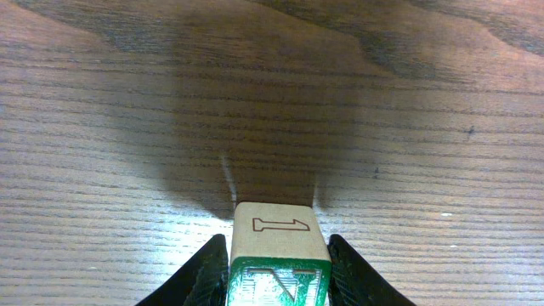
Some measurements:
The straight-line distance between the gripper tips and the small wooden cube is 2 centimeters.
